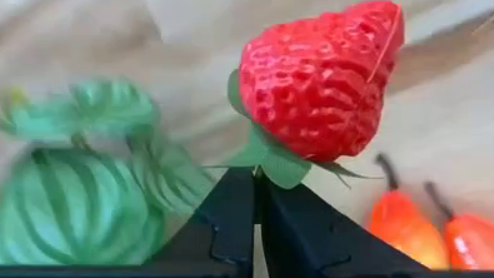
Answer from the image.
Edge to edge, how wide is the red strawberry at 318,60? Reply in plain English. About 3.1 cm, judging by the image.
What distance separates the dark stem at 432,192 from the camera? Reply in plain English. The dark stem at 432,192 sits about 16.2 cm away.
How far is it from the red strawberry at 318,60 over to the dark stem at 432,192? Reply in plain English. It's about 11.6 cm.
